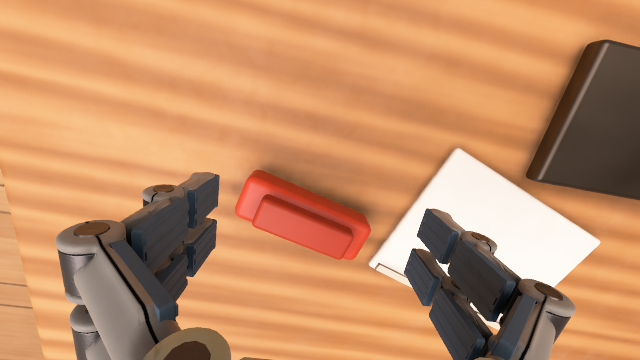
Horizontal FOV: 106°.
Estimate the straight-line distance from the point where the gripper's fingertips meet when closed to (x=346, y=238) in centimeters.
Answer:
7.6

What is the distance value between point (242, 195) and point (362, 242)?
0.122m

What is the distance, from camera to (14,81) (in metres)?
0.212

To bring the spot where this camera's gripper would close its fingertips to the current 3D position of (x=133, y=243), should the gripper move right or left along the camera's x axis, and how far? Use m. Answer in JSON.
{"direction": "left", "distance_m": 0.058}

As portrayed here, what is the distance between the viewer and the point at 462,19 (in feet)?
0.684

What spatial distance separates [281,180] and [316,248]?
73 mm

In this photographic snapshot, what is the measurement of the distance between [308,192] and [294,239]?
0.162ft

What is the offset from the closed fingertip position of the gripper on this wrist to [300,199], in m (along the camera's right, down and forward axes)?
(-0.017, -0.011, 0.075)

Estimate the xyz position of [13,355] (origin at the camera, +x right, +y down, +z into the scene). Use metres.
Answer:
(-1.631, 0.934, 1.285)

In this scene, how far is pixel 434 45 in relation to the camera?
214 millimetres

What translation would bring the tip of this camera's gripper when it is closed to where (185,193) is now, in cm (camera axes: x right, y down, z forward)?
(-6.0, -2.3, -3.8)

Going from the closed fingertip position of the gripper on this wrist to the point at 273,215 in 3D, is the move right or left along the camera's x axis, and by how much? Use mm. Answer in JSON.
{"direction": "left", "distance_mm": 39}

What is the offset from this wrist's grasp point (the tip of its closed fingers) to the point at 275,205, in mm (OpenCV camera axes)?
(-37, -7, 58)

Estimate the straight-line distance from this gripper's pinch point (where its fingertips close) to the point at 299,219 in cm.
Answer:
6.4

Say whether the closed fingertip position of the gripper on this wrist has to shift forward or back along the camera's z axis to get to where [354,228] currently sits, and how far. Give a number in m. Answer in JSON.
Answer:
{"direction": "forward", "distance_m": 0.084}

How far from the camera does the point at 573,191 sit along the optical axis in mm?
264

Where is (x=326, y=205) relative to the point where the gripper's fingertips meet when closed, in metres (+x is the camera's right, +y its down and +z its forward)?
(0.007, -0.004, 0.084)

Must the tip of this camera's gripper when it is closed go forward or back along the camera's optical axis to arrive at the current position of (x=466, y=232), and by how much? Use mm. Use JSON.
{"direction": "back", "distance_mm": 28}

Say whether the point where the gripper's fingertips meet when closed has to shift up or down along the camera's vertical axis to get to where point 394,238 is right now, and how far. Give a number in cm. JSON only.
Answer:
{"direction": "down", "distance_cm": 3.6}

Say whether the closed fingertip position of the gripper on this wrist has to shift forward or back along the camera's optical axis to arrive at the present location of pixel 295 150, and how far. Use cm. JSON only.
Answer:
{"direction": "forward", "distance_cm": 9.4}
